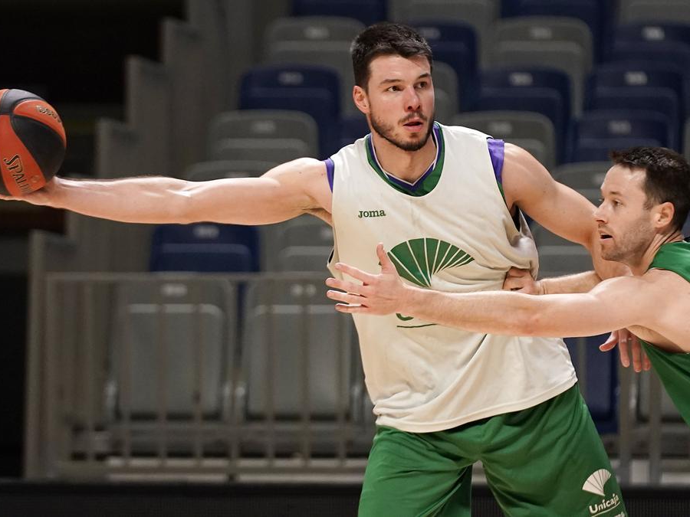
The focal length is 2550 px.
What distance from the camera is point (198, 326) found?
36.5 ft

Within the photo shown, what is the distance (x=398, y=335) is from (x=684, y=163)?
0.95m

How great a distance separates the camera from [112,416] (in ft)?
37.8

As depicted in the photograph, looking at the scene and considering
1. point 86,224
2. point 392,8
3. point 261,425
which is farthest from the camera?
point 392,8

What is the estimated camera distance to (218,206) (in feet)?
22.5

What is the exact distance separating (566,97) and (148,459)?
201 inches

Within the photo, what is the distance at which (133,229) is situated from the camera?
563 inches

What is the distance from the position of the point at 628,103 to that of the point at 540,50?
112cm

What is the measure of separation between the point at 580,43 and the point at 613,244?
9.96 meters

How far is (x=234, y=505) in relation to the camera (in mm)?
10230

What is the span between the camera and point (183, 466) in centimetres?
1095

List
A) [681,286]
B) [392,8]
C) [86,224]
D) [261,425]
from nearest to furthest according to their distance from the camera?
[681,286] → [261,425] → [86,224] → [392,8]

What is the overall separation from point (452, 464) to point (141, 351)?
5063 millimetres

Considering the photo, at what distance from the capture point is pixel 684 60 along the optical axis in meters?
15.8

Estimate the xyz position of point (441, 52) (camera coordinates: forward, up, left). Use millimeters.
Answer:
(16027, 1297, -605)

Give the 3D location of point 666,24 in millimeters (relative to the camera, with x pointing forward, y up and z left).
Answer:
(16110, 1484, -2034)

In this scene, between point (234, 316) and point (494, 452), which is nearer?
point (494, 452)

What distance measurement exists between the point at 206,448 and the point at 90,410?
92 centimetres

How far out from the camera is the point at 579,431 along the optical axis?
6.83 metres

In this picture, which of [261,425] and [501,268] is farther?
[261,425]

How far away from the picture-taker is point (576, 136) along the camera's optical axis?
14615 mm

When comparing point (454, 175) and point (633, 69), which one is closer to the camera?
point (454, 175)

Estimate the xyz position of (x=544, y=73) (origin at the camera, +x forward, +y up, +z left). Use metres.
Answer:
(15.32, 1.12, -1.20)
